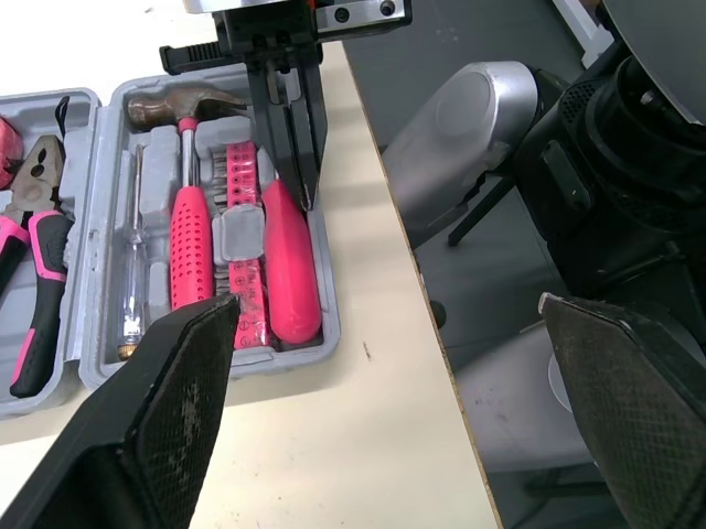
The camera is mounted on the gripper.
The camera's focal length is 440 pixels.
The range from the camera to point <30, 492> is 0.052 metres.
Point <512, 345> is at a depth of 0.318 metres.
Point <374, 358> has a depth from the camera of 0.211 metres.
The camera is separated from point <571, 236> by 0.300 metres.
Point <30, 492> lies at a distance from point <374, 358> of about 0.168 metres.
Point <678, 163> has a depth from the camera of 0.238 metres.
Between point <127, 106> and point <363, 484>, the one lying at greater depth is point <127, 106>.
